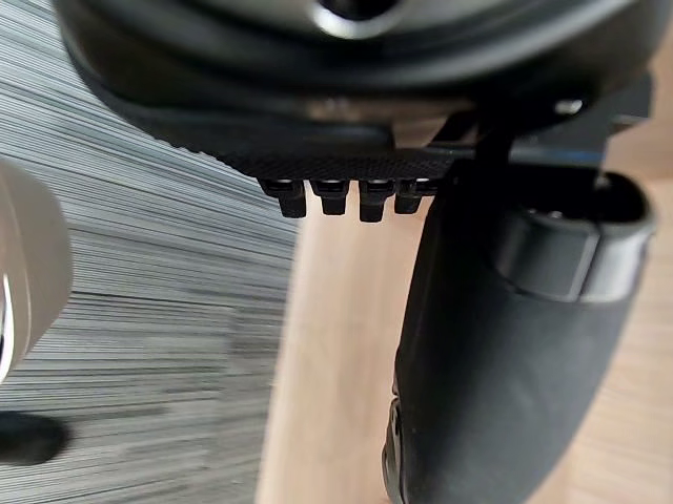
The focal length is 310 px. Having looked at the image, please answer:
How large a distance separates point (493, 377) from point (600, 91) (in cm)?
4.9

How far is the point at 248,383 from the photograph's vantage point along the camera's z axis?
0.67 m

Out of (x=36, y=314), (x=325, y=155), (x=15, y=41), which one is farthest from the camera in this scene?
(x=15, y=41)

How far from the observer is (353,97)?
1.87 inches

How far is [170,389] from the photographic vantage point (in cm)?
57.6

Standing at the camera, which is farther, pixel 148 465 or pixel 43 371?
pixel 148 465

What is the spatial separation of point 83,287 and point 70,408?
7.51 inches

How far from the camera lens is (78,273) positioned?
1.606ft

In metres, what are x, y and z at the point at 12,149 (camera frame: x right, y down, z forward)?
(-0.485, -0.167, 0.437)

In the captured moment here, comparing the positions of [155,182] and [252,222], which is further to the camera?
[252,222]

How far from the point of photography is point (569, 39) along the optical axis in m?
0.04

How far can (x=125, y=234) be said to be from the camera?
1.736 feet

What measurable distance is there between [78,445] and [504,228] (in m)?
0.70

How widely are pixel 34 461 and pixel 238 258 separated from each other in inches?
17.09

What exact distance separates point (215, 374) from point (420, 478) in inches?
25.62

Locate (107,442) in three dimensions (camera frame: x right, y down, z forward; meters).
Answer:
(-0.402, 0.292, 0.514)

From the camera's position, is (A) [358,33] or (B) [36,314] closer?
(A) [358,33]

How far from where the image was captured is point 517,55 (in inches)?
1.68

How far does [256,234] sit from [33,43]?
1.443 ft

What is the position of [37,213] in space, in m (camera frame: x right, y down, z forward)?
(-0.142, -0.024, 0.141)

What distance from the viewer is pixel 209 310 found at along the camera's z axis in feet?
2.03

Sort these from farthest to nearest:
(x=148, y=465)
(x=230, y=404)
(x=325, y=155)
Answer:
(x=230, y=404)
(x=148, y=465)
(x=325, y=155)

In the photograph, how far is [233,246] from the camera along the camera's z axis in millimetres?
649
